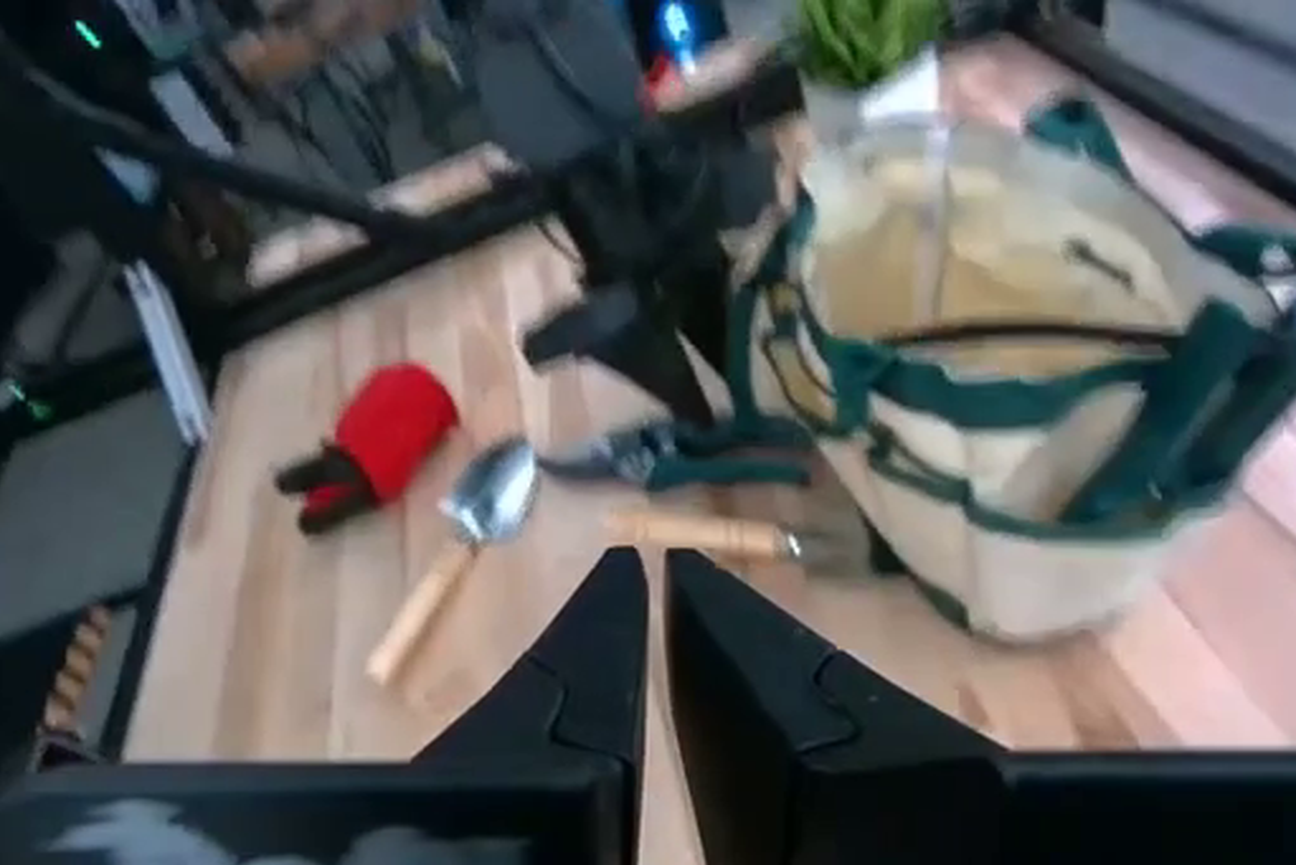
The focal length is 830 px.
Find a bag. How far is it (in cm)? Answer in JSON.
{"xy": [1109, 409], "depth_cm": 25.1}
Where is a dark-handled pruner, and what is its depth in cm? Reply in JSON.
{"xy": [663, 455], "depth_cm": 46.4}
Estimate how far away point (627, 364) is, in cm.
41.0
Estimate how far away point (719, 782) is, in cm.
8.0
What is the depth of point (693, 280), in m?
0.42
